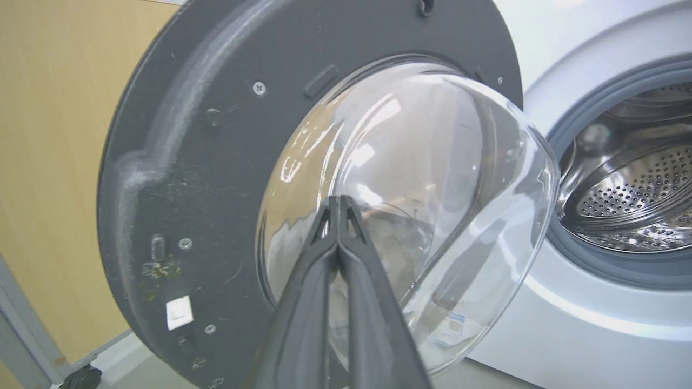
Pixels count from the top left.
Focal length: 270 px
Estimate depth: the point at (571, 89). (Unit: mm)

Approx. 360 mm

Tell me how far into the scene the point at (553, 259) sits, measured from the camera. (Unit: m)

Approx. 0.444 m

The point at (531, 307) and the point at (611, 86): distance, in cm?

Approx. 38.4 cm

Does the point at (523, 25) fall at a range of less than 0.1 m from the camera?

No

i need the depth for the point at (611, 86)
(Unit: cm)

Approx. 33.7 cm

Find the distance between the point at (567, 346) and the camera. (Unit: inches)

Approx. 18.3 in

